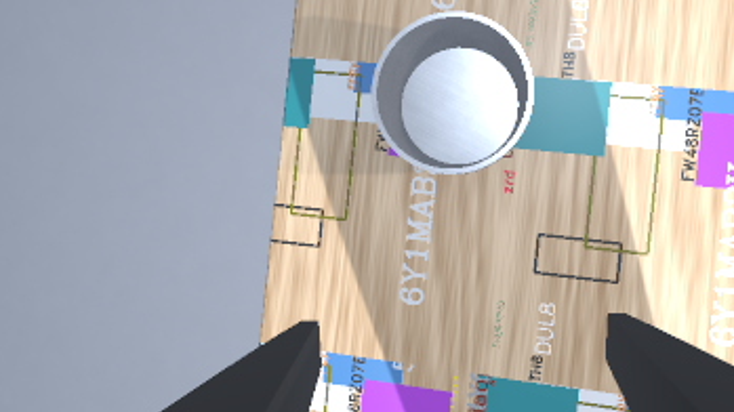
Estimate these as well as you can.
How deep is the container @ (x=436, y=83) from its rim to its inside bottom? 0.05 m.
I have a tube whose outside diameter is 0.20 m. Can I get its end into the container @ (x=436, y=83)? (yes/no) No.
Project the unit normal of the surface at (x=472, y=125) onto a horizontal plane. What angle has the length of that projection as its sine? 0 deg.
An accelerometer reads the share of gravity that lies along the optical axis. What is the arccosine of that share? 13 deg.
